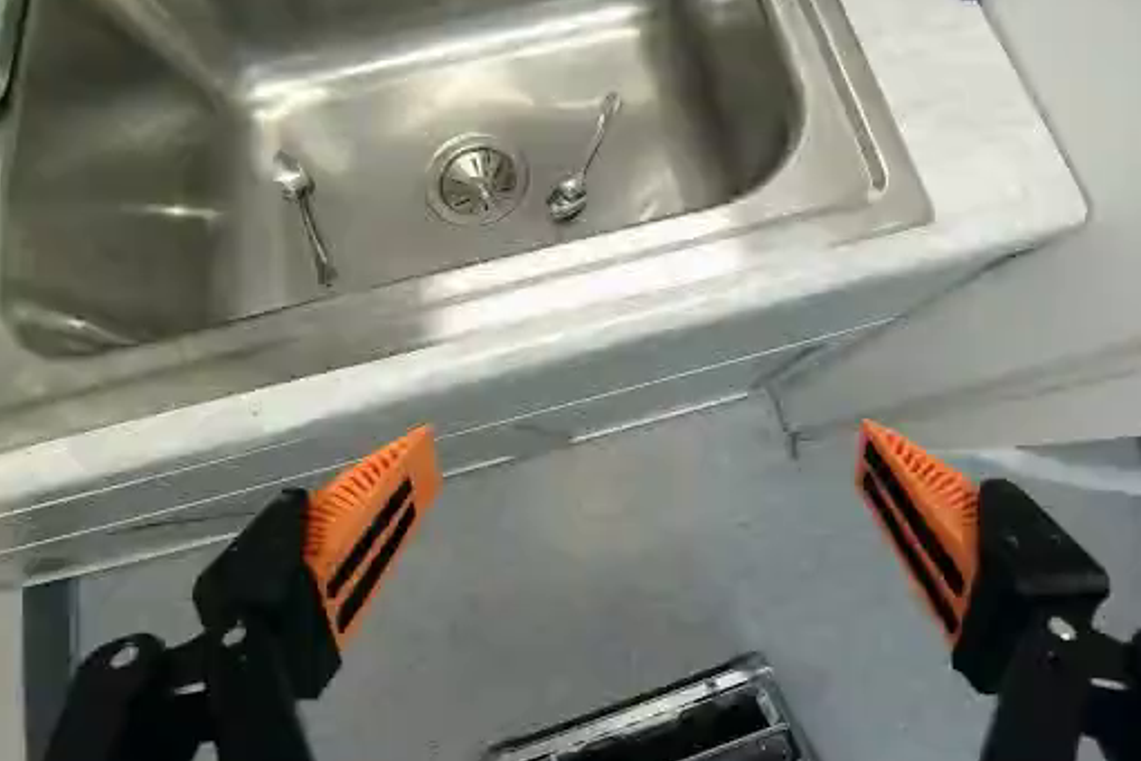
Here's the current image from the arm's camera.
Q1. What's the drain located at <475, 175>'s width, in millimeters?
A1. Width-wise, the drain located at <475, 175> comes in at 104 mm.

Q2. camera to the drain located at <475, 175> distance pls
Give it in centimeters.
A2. The z-distance from the camera to the drain located at <475, 175> is 57.1 cm.

